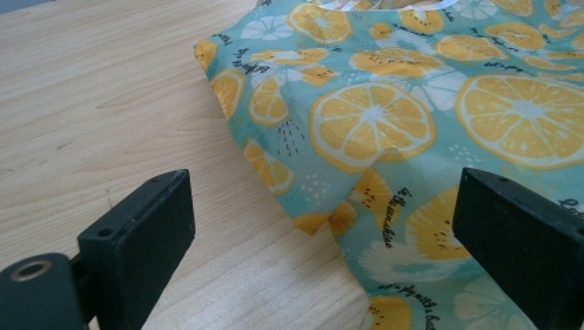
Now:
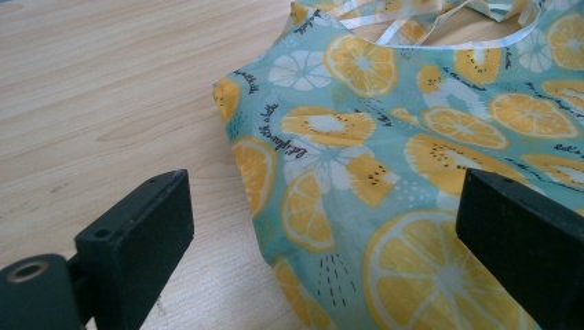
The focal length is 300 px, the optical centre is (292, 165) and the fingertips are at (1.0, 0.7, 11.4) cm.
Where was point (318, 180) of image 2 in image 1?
[277, 80]
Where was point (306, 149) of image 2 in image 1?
[269, 66]
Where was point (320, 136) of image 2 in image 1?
[281, 60]
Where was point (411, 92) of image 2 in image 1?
[365, 39]
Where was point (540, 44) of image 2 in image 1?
[476, 1]
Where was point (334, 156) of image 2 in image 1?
[291, 67]
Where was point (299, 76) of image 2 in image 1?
[267, 32]
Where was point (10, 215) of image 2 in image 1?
[21, 168]
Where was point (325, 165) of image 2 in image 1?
[283, 71]
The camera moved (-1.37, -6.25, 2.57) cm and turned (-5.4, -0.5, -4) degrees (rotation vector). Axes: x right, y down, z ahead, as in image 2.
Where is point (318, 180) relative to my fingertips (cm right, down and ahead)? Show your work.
Same point in image 1: (277, 80)
Lens distortion: small
Corrected for the turn = (277, 80) rotated by (5.4, 0.5, 4) degrees = (286, 48)
Parallax in y = 48 - 180 = -132 px
Pixels from centre = 48 - 165 = -117 px
Depth = (focal length * move down - pixels from centre * move ahead) / parallax = (300 * (-6.25) - (-117) * 2.57) / (-132) = (-1875 - (-300.69)) / (-132) = -1574.31 / (-132) = 11.9 cm
Right of the camera = (x - centre x) * depth / focal length = (318 - 292) * 11.9 / 300 = 1.0 cm
Down from the camera = (y - centre y) * depth / focal length = (180 - 165) * 11.9 / 300 = 0.6 cm
From the fingertips = (right, down, depth) - fingertips = (1.0, 0.6, 11.9) - (1.0, 0.7, 11.4) = (0.0, -0.1, 0.5) cm
Between the fingers? maybe
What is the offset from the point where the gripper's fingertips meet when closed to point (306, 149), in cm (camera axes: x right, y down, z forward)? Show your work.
Same point in image 1: (269, 66)
Lens distortion: small
Corrected for the turn = (269, 66) rotated by (5.4, 0.5, 4) degrees = (279, 32)
Parallax in y = 32 - 149 = -117 px
Pixels from centre = 32 - 165 = -133 px
Depth = (focal length * move down - pixels from centre * move ahead) / parallax = (300 * (-6.25) - (-133) * 2.57) / (-117) = (-1875 - (-341.81)) / (-117) = -1533.19 / (-117) = 13.1 cm
Right of the camera = (x - centre x) * depth / focal length = (306 - 292) * 13.1 / 300 = 0.6 cm
Down from the camera = (y - centre y) * depth / focal length = (149 - 165) * 13.1 / 300 = -0.7 cm
From the fingertips = (right, down, depth) - fingertips = (0.6, -0.7, 13.1) - (1.0, 0.7, 11.4) = (-0.4, -1.4, 1.7) cm
Between the fingers? no
